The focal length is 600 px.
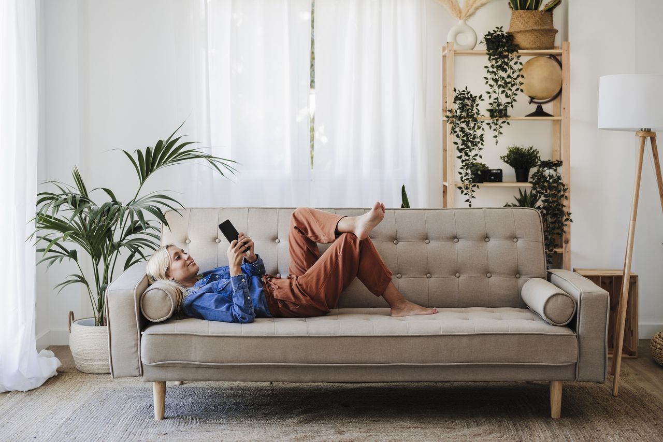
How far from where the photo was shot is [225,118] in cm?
376

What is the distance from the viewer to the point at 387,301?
2674 mm

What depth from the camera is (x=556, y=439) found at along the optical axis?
2291 millimetres

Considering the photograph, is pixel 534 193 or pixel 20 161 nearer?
pixel 20 161

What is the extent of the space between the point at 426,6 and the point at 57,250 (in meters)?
2.68

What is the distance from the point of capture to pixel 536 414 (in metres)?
2.52

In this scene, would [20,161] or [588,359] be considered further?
[20,161]

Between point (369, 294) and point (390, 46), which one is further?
point (390, 46)

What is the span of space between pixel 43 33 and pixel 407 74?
2.19m

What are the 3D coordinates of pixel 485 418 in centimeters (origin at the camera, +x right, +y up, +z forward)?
(63, -82, 248)

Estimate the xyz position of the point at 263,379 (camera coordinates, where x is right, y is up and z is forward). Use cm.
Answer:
(-27, -62, 236)

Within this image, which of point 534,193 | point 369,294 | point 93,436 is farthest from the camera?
point 534,193

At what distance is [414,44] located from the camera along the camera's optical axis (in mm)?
3729

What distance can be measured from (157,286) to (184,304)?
133 mm

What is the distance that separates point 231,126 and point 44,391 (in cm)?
181

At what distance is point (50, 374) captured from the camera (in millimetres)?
3020

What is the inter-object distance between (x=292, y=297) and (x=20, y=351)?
136cm

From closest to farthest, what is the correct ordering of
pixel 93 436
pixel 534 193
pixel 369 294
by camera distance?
1. pixel 93 436
2. pixel 369 294
3. pixel 534 193

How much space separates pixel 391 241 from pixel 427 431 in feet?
2.95

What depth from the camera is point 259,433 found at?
7.73 ft

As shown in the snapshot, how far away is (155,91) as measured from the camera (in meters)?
3.75

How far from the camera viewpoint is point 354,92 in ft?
12.3

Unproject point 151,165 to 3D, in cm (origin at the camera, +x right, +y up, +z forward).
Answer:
(-93, 29, 311)
